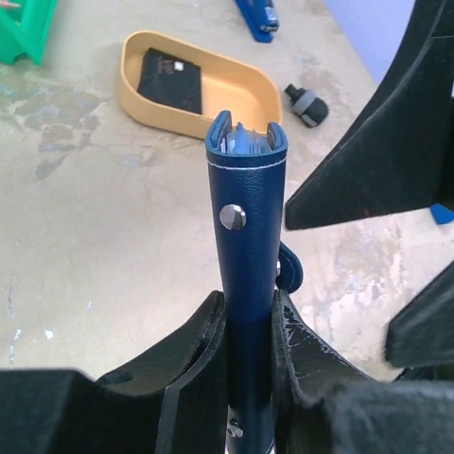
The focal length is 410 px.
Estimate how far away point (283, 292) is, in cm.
13.4
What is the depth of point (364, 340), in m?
0.486
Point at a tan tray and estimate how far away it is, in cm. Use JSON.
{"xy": [238, 90], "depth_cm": 52.5}
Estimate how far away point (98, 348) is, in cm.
33.8
